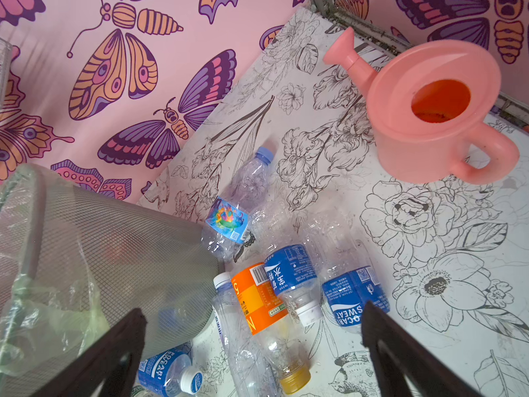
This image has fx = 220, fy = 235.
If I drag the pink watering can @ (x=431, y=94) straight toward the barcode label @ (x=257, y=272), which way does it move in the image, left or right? left
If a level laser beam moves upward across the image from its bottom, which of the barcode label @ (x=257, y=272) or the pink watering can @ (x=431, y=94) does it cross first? the barcode label
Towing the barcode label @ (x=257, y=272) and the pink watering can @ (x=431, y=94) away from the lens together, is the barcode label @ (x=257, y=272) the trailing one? no
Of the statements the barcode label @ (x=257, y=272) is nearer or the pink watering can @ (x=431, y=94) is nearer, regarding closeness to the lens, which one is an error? the barcode label is nearer
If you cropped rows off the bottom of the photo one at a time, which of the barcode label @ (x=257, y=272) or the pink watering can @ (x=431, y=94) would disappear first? the barcode label
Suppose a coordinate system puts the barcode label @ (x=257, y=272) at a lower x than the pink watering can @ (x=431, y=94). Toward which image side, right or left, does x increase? right
